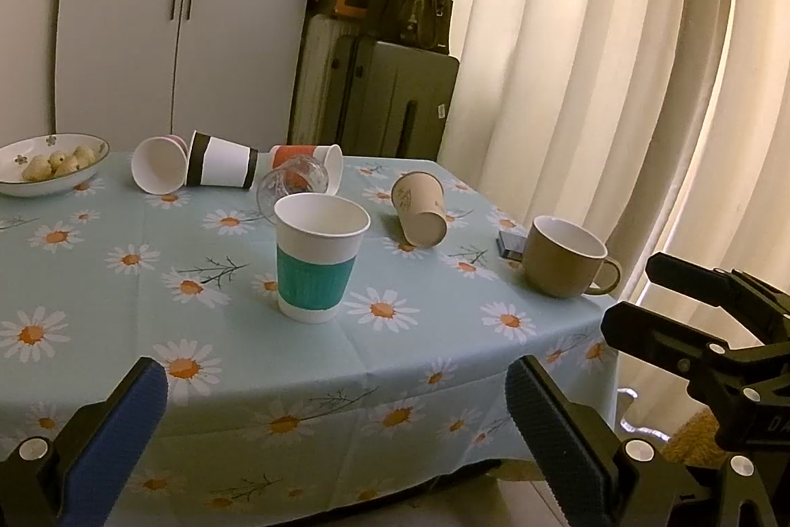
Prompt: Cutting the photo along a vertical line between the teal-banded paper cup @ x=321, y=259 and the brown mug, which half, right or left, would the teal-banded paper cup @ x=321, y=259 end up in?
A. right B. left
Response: B

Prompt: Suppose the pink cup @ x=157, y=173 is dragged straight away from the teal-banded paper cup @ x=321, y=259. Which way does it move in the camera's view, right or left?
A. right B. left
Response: B

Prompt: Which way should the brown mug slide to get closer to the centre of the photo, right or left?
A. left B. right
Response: A

